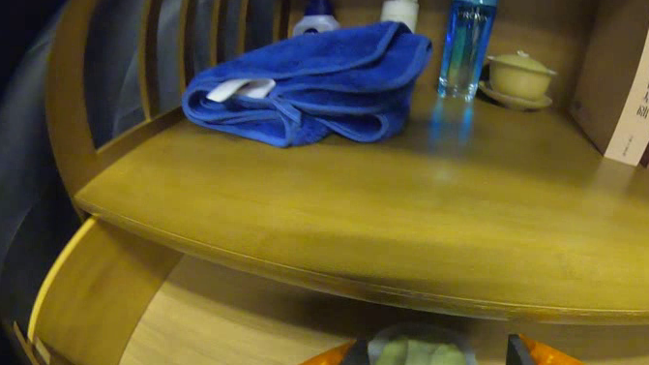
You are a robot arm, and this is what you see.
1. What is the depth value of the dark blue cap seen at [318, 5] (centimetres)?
36.9
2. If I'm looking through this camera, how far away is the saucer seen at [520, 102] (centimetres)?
29.6
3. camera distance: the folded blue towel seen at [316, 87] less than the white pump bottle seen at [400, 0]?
Yes
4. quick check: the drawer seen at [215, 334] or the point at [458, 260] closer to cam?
point at [458, 260]
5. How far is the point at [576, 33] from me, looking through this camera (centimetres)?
28.0
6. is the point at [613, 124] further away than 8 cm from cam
Yes
